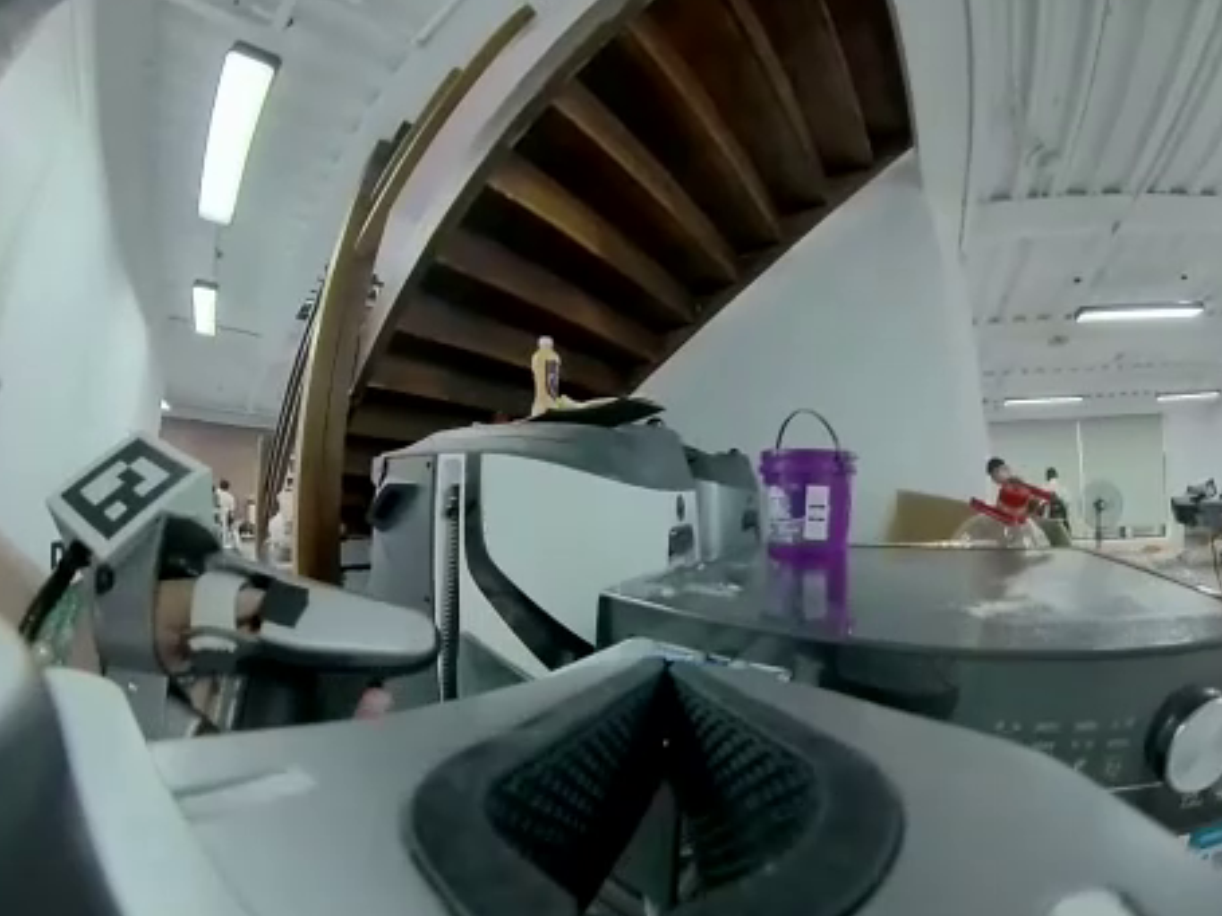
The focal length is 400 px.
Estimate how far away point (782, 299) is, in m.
1.784
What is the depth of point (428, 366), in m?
1.457
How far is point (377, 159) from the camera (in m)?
1.216
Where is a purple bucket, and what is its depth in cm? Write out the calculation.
Position in the image: (809, 484)
Edge pixels: (766, 488), (850, 488)
Size in pixels = 850 − 766 = 84 px
True size ≈ 13.5 cm
Depth = focal length × true size ÷ size in pixels = 400 × 13.5 ÷ 84 = 64.3 cm
